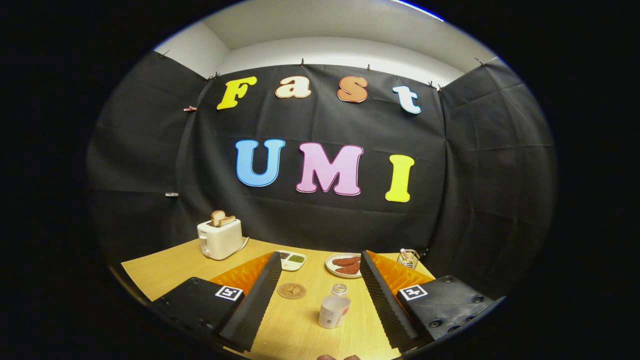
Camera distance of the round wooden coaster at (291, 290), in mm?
403 millimetres.
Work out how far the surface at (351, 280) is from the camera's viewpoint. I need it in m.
0.486 metres.
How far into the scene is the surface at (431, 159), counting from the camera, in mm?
848 millimetres.
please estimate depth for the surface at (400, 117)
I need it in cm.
85.2 centimetres.
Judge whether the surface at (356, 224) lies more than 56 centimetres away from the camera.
Yes.
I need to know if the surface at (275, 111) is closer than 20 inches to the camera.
No.
